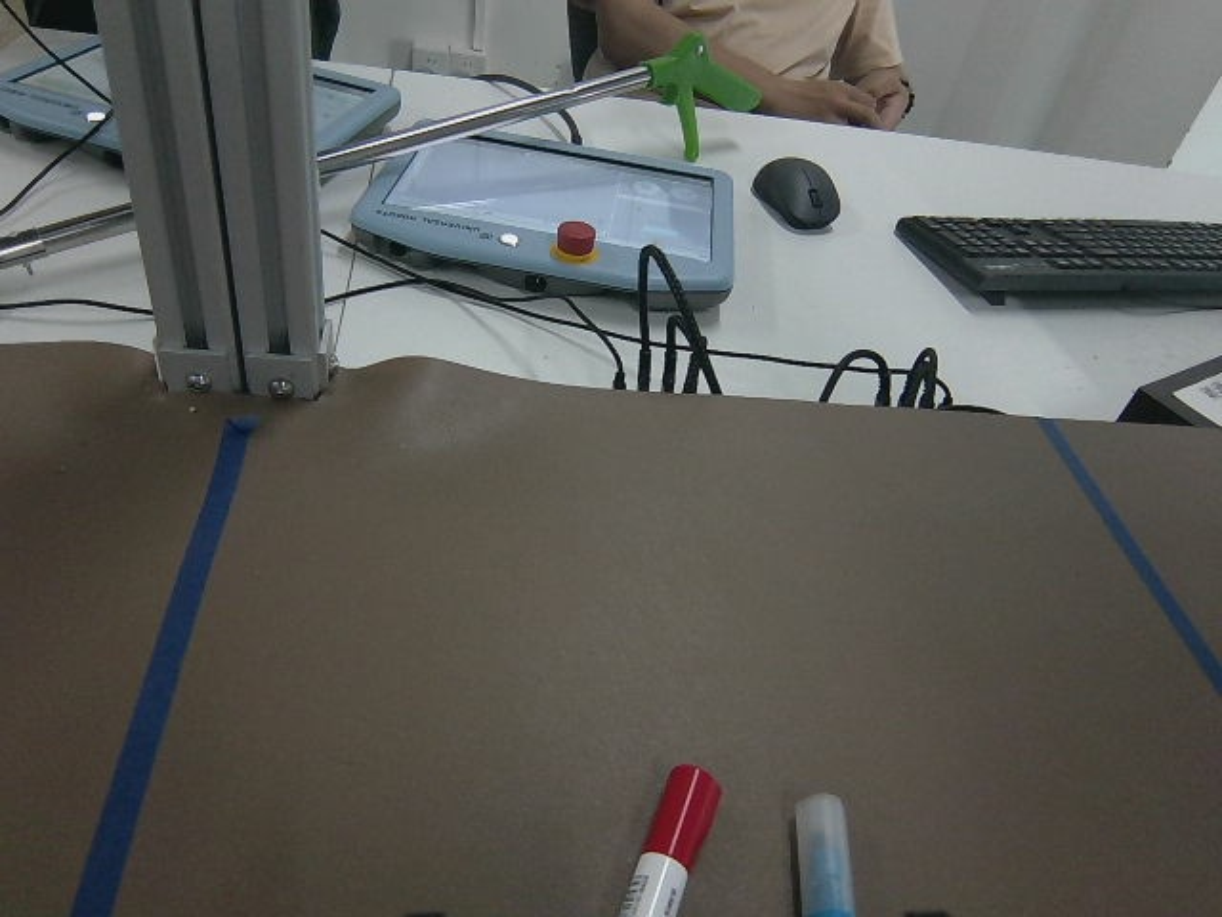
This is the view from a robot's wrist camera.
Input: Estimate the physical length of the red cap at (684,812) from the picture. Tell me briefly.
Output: Best guess, 2.8 cm.
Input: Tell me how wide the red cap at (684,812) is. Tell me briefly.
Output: About 1.7 cm across.
